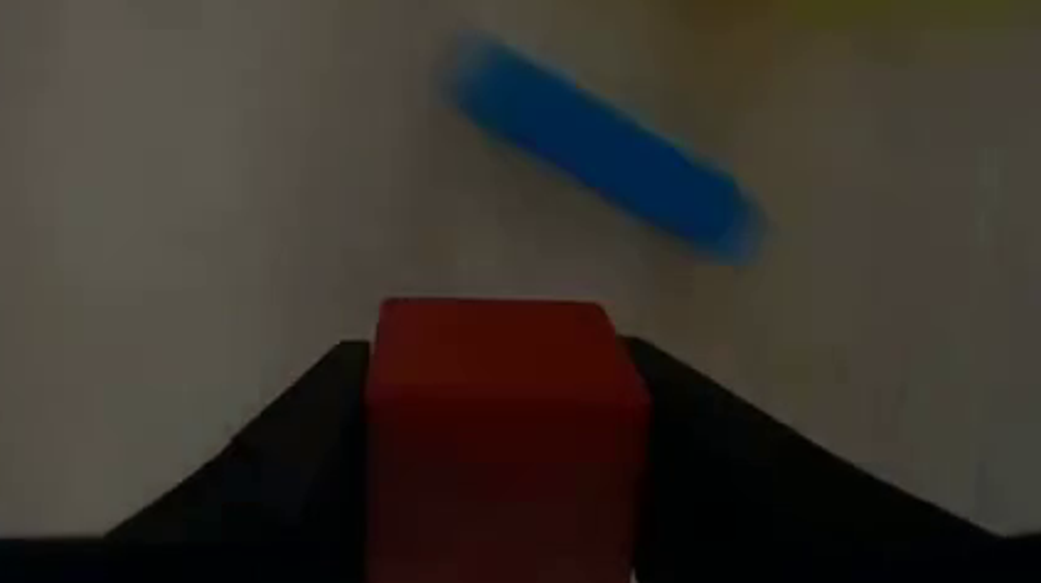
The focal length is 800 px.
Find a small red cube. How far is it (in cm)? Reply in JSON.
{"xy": [498, 439], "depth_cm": 8.3}
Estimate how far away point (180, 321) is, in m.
0.190
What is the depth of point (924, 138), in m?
0.172
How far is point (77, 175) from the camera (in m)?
0.189
